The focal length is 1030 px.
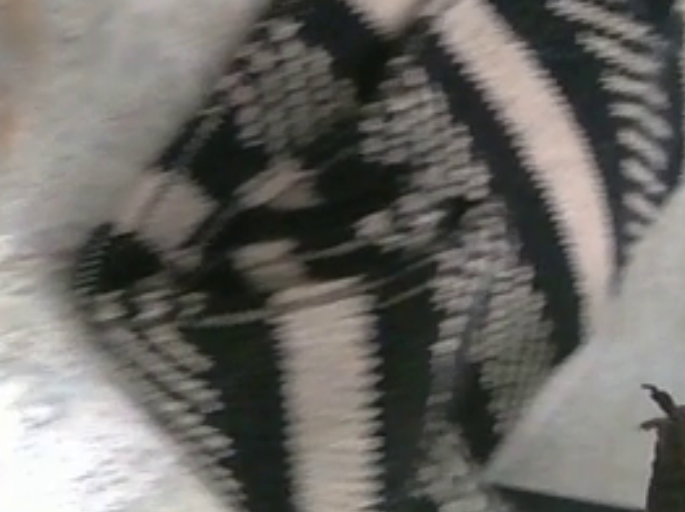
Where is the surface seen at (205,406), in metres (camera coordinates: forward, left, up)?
(0.121, 0.016, -0.017)

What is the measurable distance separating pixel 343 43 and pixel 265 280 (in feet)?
0.126

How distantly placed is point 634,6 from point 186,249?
3.43 inches

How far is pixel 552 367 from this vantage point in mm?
190

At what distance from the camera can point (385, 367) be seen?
12.0 centimetres

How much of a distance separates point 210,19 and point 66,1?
0.020m

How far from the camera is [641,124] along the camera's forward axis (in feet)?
0.590

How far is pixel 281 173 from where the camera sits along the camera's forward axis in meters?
0.134

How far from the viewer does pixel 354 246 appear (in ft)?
0.395

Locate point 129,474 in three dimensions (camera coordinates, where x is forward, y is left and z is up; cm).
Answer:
(14.0, 2.8, -2.9)

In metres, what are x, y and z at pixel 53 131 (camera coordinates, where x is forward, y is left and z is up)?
(0.117, 0.034, 0.014)

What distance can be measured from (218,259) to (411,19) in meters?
0.046

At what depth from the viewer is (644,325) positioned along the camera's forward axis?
228mm

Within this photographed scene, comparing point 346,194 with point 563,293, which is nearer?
point 346,194

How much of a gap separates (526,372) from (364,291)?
0.240 ft

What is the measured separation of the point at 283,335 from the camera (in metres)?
0.115

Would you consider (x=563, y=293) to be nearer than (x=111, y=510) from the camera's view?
No

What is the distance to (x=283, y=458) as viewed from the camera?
0.122 m

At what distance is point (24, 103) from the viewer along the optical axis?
0.114 meters

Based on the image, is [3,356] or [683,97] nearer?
[3,356]
